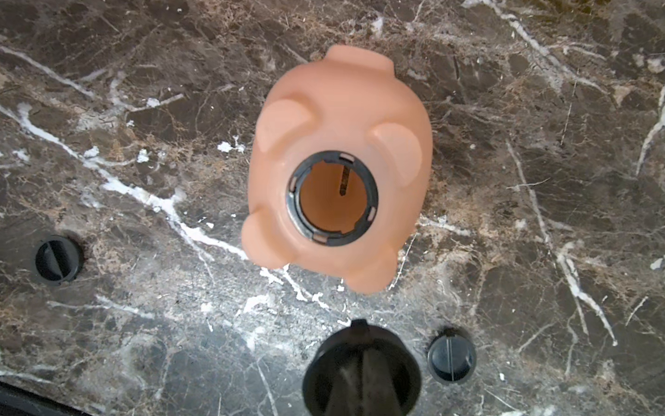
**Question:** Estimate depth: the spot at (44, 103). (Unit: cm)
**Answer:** 26.0cm.

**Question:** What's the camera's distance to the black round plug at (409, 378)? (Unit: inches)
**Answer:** 3.6in.

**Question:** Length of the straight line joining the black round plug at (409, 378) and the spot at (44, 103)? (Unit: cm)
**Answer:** 32.0cm.

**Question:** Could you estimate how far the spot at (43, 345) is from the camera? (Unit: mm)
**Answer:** 270mm.

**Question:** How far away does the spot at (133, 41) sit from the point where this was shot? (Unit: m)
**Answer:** 0.251m.

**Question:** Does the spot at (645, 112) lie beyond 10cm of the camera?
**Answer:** Yes.

